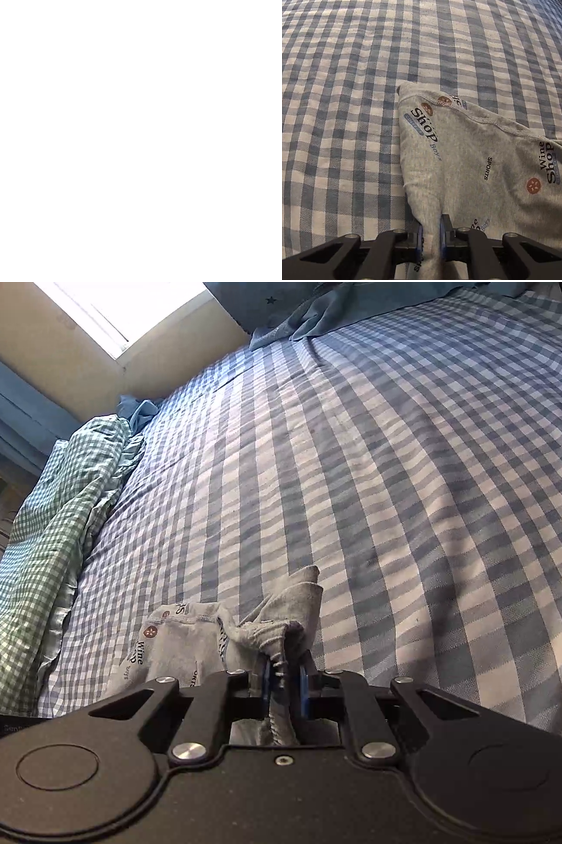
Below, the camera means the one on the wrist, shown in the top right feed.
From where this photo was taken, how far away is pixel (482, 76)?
The distance between the lens and pixel (482, 76) is 34.1 cm.

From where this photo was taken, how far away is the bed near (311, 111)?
The distance between the lens and the bed near (311, 111) is 26.1 cm.

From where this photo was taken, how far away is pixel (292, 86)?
The distance between the lens and pixel (292, 86) is 27.0 cm.

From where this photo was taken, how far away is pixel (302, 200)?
The distance between the lens and pixel (302, 200) is 21.8 cm.

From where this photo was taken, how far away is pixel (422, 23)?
The distance between the lens and pixel (422, 23) is 35.8 cm.

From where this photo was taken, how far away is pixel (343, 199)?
The distance between the lens and pixel (343, 199) is 23.2 cm.

